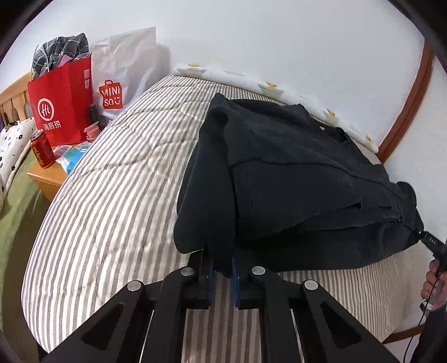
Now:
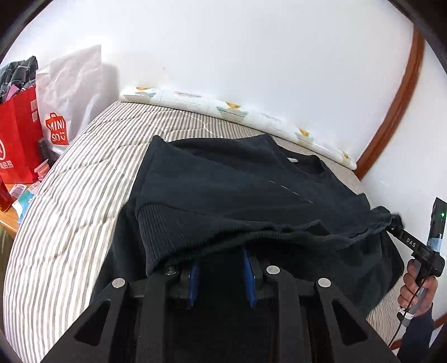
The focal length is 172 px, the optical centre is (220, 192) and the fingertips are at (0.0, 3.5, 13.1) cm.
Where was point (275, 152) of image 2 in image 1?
[307, 119]
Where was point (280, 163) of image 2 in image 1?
[312, 128]
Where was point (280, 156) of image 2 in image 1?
[312, 123]
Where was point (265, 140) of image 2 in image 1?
[299, 108]
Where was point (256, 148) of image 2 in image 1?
[292, 111]
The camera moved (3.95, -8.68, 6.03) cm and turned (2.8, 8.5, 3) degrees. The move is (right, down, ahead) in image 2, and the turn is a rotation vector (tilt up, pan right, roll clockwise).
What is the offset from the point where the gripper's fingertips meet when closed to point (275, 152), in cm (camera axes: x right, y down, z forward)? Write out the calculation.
Same point in image 1: (307, 119)
Lens distortion: too large to triangulate
Depth: about 31.5 cm
Right of the camera: about 10.6 cm
Down from the camera: about -7.7 cm
From the fingertips = (right, down, depth) - fingertips = (10.6, -7.7, 31.5) - (0.0, 3.5, 13.1) = (10.6, -11.2, 18.4) cm
Is that point where the fingertips would close? no
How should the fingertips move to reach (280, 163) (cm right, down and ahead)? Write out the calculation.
Same point in image 1: (312, 128)
Lens distortion: too large to triangulate
Depth: about 31.1 cm
Right of the camera: about 11.5 cm
Down from the camera: about -5.7 cm
From the fingertips = (right, down, depth) - fingertips = (11.5, -5.7, 31.1) - (0.0, 3.5, 13.1) = (11.5, -9.2, 18.0) cm
Is that point where the fingertips would close? no
